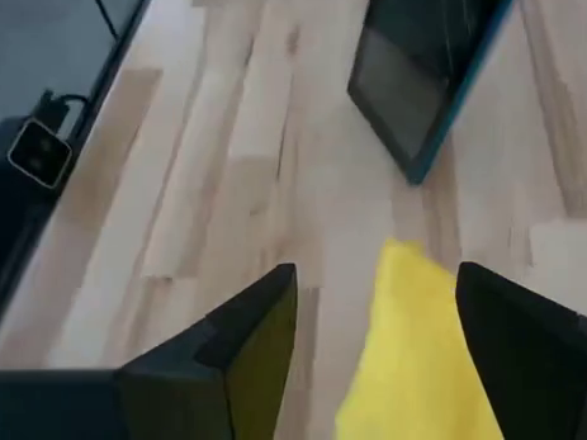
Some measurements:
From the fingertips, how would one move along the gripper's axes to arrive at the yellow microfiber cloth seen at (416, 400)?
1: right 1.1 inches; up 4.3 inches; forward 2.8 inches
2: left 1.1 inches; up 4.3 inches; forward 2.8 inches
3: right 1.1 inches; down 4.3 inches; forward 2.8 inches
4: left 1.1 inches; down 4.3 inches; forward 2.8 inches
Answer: 3
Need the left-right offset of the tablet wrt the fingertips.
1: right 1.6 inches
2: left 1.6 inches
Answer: 1
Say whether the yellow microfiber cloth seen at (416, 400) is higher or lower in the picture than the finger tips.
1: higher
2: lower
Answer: 2
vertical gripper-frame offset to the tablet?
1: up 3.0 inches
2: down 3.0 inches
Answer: 1
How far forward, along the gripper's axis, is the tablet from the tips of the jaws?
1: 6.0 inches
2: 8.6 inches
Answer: 1
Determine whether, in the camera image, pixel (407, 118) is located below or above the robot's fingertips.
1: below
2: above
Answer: 2
